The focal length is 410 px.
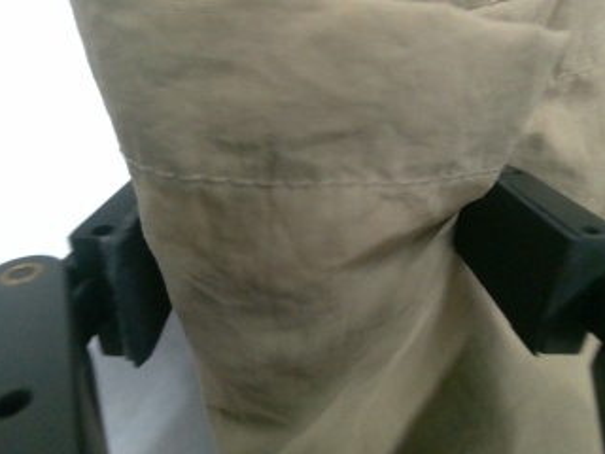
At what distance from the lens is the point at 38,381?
0.167ft

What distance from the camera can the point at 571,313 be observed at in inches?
3.16

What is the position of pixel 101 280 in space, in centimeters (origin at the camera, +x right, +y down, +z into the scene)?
(-3.9, 1.0, 7.8)

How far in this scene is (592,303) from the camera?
79 mm

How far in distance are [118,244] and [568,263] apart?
8.3 centimetres

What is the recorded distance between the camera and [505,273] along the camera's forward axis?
0.298 feet

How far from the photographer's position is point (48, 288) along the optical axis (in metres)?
0.066

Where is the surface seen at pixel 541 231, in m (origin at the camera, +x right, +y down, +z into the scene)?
(0.047, 0.001, 0.080)

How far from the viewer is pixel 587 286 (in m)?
0.078

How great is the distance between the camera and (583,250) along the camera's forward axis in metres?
0.074

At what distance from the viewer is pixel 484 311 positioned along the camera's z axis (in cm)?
11.0

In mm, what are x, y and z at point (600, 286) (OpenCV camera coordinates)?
(56, 11, 76)

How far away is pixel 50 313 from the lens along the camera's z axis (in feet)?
0.202

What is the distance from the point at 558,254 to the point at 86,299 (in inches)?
3.48
